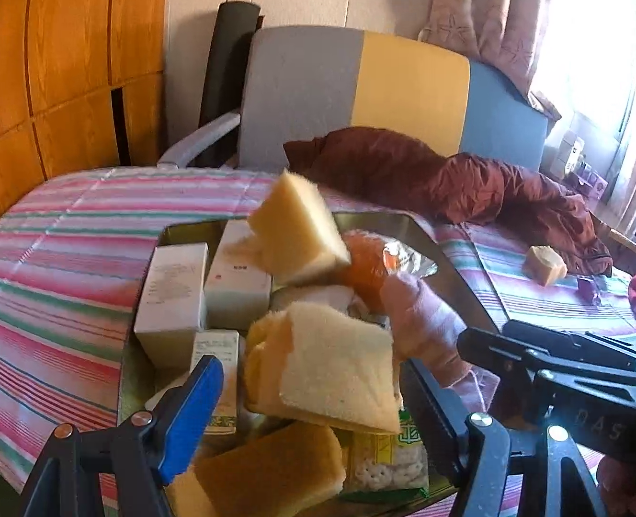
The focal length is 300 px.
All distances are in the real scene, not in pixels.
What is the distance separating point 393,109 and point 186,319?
0.929 meters

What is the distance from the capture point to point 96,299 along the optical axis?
0.831ft

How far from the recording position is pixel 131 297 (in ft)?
0.865

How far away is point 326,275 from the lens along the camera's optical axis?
0.236 m

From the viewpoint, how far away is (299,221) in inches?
8.47

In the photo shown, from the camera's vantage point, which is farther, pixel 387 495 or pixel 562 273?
pixel 562 273

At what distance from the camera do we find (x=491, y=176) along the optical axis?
404mm

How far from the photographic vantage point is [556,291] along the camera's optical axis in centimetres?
36.4

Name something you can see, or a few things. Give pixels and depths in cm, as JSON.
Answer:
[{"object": "gold metal tray", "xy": [380, 220], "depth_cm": 33.6}, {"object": "pale yellow sponge", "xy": [336, 366], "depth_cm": 12.9}, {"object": "upright sponge", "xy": [298, 232], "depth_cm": 21.6}, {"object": "sock", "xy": [418, 318], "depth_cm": 17.5}, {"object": "brown sponge", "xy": [269, 471], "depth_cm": 12.1}]

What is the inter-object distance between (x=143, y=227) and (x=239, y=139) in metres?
0.732

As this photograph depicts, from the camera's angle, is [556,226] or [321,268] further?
[556,226]

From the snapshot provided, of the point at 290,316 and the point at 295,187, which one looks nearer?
the point at 290,316

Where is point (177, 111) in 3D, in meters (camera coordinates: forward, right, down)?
(1.180, -0.665, -0.721)

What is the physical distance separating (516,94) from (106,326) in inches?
50.15

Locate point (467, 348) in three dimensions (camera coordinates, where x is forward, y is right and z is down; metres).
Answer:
(0.141, 0.082, 0.048)

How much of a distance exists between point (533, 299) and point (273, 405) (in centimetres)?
39.1

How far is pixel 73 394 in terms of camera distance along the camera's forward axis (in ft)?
0.554

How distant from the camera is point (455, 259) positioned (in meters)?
0.377
